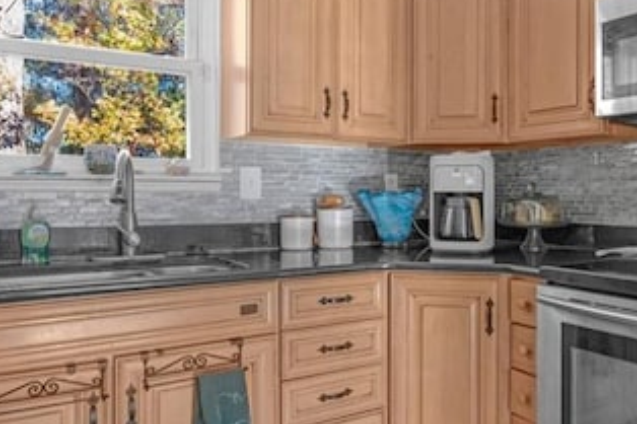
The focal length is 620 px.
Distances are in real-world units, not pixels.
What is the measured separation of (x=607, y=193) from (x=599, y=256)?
41 cm

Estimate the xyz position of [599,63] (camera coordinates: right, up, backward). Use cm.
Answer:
(101, 53, -209)

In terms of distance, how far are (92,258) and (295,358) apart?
32.0 inches

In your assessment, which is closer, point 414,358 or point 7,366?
point 7,366

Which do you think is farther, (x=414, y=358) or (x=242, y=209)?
(x=242, y=209)

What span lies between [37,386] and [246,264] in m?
0.71

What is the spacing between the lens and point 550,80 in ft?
7.79

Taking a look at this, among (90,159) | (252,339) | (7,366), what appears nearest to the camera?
(7,366)

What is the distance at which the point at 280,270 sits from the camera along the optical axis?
6.85 feet

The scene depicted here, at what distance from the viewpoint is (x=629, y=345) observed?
1632 millimetres

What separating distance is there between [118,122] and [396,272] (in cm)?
124

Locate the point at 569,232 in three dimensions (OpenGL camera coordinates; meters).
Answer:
(1.11, -0.09, -2.62)

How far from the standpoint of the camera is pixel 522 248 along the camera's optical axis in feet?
8.56

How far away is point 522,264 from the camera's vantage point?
2.14 m

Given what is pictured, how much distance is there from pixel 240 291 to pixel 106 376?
44 cm

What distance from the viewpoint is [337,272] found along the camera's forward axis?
2.18 m

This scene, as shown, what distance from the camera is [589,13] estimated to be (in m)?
2.20

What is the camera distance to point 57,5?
2456 mm

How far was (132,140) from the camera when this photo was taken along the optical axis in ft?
8.48

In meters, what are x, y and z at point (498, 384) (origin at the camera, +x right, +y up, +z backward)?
(0.64, -0.61, -2.15)

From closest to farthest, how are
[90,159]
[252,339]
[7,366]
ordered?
1. [7,366]
2. [252,339]
3. [90,159]

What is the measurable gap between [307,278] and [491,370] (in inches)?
28.8
